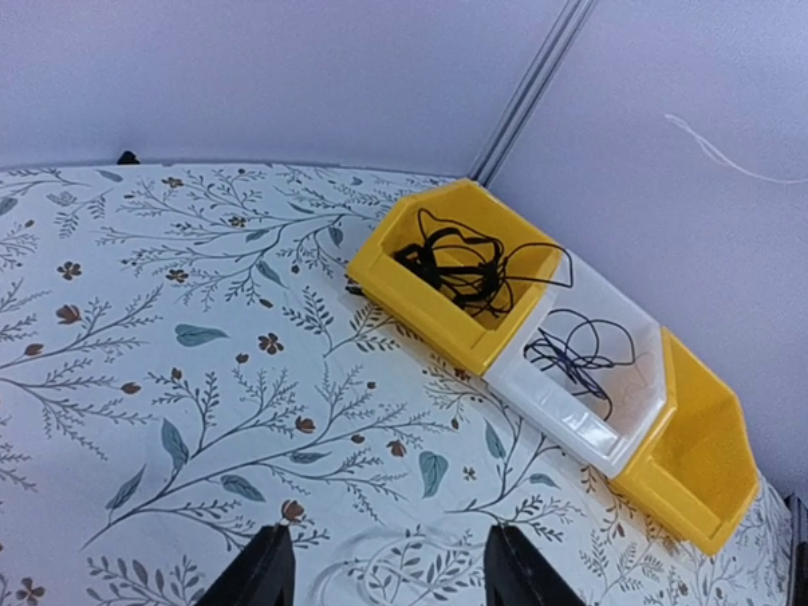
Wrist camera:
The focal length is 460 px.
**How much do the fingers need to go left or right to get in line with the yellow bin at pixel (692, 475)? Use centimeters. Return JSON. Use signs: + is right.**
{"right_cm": 28.1}

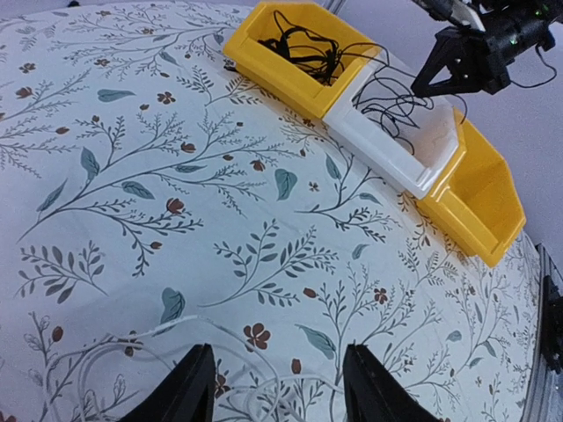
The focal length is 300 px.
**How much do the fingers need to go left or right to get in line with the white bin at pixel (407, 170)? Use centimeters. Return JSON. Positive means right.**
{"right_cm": 11.8}

